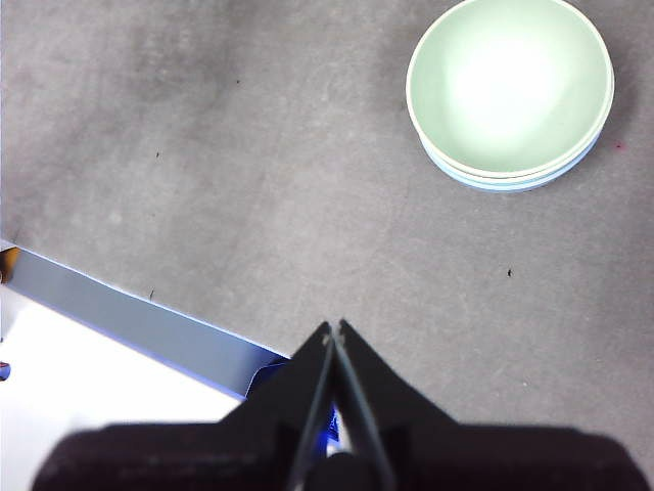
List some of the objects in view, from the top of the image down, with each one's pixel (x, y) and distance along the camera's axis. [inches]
1. light green bowl: [496, 89], 16.2 in
2. light blue bowl: [529, 183], 13.2 in

